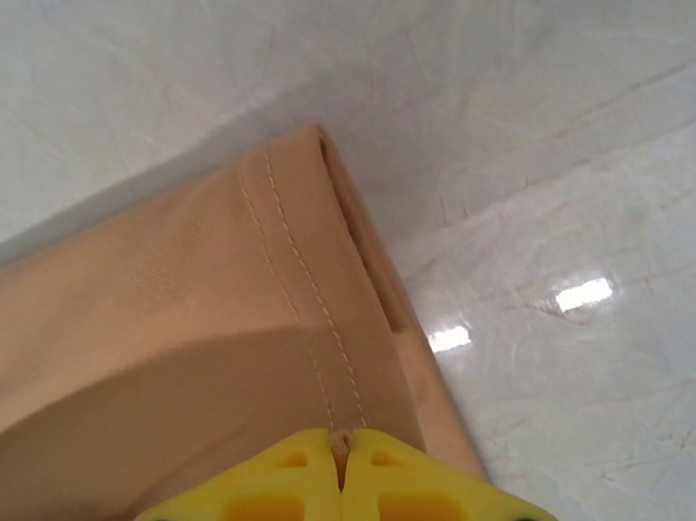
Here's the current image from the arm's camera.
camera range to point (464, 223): 12 centimeters.
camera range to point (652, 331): 13 centimeters.
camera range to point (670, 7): 10 centimeters.
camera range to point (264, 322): 13 centimeters.
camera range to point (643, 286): 13 centimeters.
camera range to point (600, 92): 11 centimeters.
